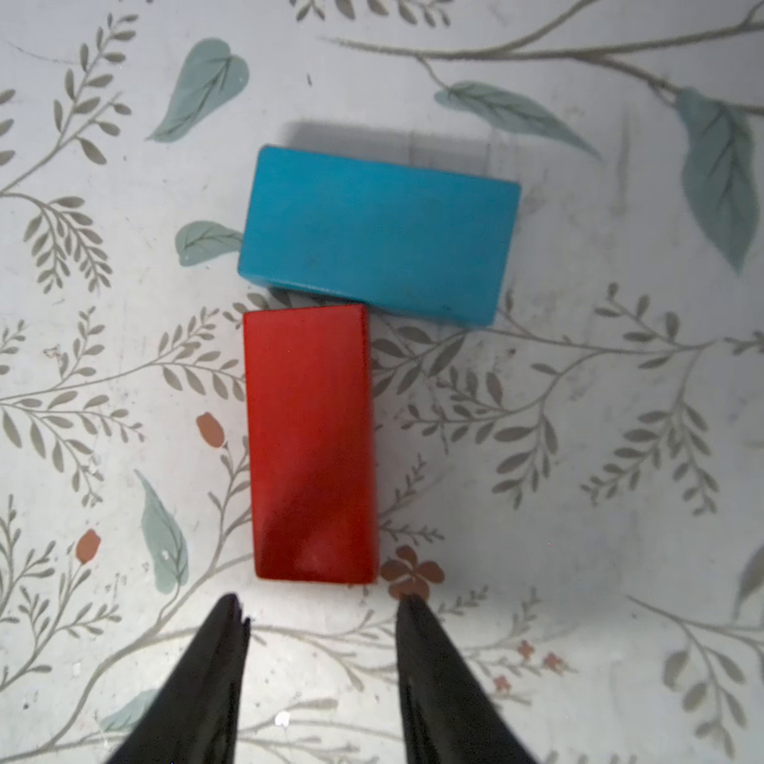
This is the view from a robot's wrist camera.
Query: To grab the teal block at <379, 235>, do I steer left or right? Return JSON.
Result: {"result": "right"}
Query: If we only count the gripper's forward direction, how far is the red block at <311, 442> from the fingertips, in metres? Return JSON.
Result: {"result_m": 0.017}
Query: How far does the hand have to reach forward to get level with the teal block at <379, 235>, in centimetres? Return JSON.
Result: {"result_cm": 3.6}
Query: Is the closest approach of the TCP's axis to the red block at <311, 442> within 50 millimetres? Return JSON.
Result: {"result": true}
